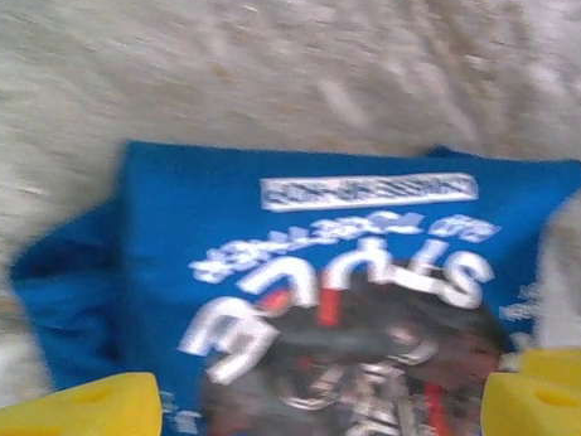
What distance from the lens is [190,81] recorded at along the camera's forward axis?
8.72 inches

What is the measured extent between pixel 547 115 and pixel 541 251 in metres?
0.097

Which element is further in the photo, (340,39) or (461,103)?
(461,103)

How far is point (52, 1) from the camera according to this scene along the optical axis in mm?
198

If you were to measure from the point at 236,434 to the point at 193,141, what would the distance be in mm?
127

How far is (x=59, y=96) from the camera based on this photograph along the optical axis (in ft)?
0.661

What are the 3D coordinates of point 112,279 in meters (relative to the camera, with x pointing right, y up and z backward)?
(-0.069, -0.024, -0.197)

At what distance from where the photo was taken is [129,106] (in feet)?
0.696

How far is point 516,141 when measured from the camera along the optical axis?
303 millimetres

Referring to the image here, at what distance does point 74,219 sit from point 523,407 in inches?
7.10

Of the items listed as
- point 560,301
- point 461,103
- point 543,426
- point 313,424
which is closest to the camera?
point 543,426

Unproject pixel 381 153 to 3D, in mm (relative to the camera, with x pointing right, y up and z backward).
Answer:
(49, 35, -264)

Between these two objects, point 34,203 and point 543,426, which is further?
point 34,203

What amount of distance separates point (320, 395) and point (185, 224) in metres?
0.102

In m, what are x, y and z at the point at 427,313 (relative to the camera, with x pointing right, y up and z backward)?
(0.069, -0.048, -0.247)

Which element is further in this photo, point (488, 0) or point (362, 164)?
point (488, 0)

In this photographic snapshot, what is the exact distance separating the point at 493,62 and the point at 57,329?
0.271 m

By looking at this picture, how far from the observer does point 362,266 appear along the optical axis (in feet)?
0.736

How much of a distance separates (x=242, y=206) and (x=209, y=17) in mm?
96

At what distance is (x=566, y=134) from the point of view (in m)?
0.321

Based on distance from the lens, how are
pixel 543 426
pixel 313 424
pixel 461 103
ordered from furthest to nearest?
pixel 461 103, pixel 313 424, pixel 543 426

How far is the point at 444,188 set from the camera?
218mm

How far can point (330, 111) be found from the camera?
0.820 feet
